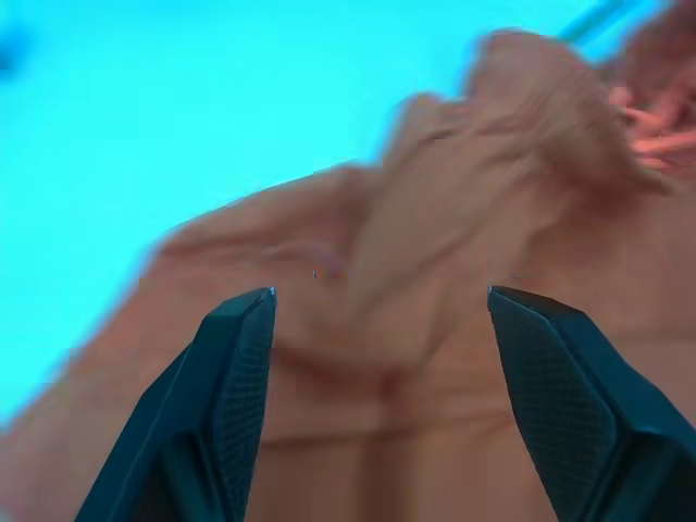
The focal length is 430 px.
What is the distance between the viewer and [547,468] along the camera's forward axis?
76mm

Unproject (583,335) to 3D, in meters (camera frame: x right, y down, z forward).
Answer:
(0.039, 0.012, 0.072)

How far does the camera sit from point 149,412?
0.063 meters

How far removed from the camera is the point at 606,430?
6.2cm

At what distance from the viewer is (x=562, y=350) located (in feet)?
0.232

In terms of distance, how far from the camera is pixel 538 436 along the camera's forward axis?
0.260ft

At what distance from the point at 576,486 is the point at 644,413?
17mm

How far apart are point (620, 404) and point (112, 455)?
0.071 meters

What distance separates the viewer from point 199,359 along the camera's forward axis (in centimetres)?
7.0

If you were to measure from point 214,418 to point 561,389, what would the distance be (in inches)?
2.20

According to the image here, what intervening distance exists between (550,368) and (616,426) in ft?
0.051

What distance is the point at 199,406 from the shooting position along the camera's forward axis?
6.2 centimetres

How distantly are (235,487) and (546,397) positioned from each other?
0.184 feet

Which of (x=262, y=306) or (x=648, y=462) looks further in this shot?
(x=262, y=306)

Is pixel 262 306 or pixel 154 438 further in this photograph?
pixel 262 306

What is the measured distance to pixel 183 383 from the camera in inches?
2.61

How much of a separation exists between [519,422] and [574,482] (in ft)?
0.068

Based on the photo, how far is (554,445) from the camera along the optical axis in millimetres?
74

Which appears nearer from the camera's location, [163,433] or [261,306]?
[163,433]

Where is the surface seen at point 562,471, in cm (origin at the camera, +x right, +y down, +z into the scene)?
(3.6, 3.5, 7.2)

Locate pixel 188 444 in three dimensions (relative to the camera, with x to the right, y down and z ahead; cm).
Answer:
(-2.3, 2.5, 6.0)
